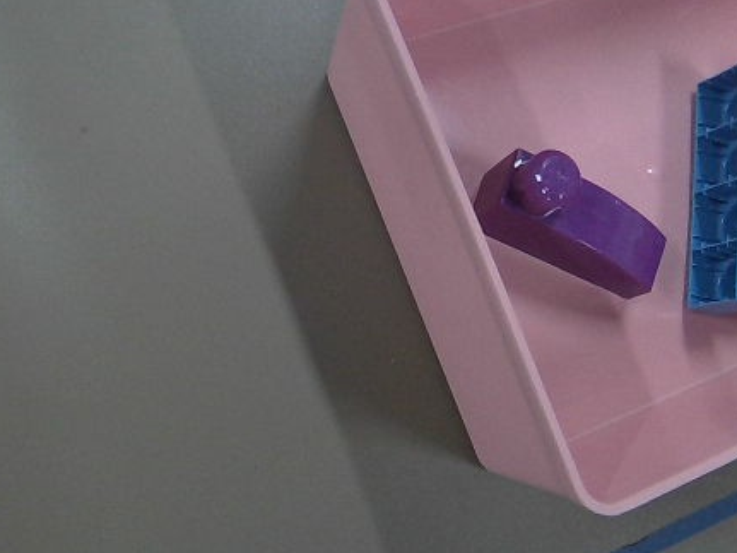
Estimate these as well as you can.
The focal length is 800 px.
- What's the depth to pixel (294, 321)? Measure in mm. Reply in plain English.
- 379 mm or so.
- Pixel (589, 16) — depth? Measure in mm. Reply in plain English.
- 457 mm, roughly.
- Let me know the depth of pixel (199, 478). Measure in mm. Reply in plain English.
- That's 352 mm.
- In this picture, how far from the camera is pixel (501, 332)? Measure in mm. Reply in plain English.
- The depth is 303 mm.
